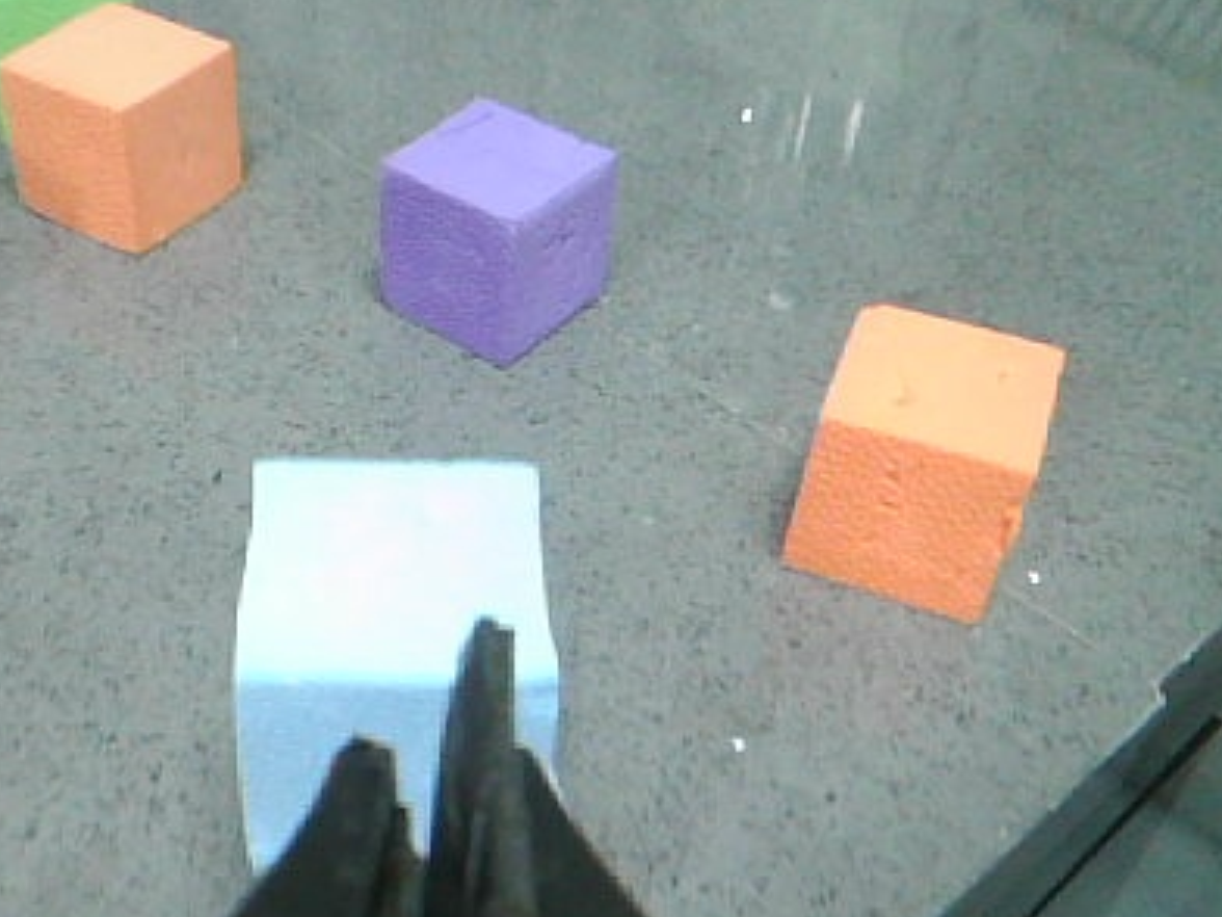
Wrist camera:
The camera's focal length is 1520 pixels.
Q1. Before I do anything, I need to know how wide the orange cube at x=936, y=413 is.
[A] 4 cm [B] 6 cm
A1. [B]

Q2. What would the orange cube at x=936, y=413 measure tip to tip?
[A] 13 cm [B] 8 cm
A2. [B]

Q3. Tell me the distance between the blue block at x=375, y=559 and the orange cube at x=936, y=413.
[A] 20 cm [B] 7 cm [C] 12 cm
A3. [A]

